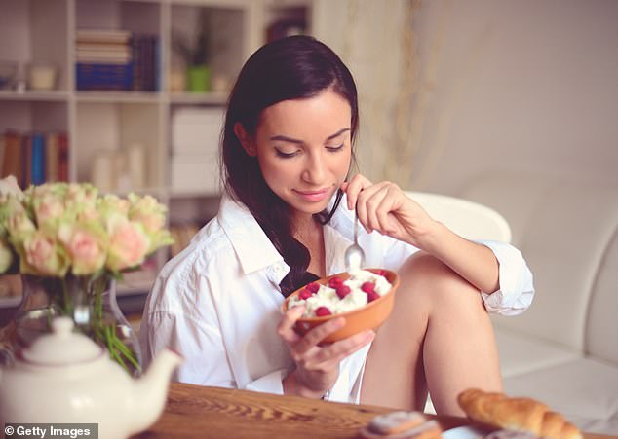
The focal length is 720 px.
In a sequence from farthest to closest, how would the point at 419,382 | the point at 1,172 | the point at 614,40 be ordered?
the point at 1,172, the point at 614,40, the point at 419,382

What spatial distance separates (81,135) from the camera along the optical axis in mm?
3611

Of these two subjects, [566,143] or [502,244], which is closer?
[502,244]

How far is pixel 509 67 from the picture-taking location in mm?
3023

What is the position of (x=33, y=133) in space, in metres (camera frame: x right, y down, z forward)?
(-1.23, -0.38, 3.22)

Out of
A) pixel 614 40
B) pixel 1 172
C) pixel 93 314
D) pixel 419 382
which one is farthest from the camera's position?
pixel 1 172

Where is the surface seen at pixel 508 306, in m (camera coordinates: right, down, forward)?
(0.39, 0.17, 1.40)

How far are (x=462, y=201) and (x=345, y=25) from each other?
70.7 inches

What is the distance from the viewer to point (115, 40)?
3.31 m

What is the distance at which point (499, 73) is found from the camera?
121 inches

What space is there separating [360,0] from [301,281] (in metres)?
2.29

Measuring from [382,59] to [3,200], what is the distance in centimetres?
290

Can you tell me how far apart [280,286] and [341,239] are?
23cm

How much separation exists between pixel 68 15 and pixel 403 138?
1.60 meters

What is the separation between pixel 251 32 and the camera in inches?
140

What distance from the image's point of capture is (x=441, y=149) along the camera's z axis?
3.39m

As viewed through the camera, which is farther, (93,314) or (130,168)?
(130,168)

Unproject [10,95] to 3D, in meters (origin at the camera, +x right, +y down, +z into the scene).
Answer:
(-1.26, -0.52, 3.06)

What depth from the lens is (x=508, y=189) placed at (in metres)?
2.68

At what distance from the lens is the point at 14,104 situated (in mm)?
3438

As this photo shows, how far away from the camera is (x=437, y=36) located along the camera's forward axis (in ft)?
11.1

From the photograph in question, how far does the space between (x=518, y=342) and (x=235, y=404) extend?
1.57 meters
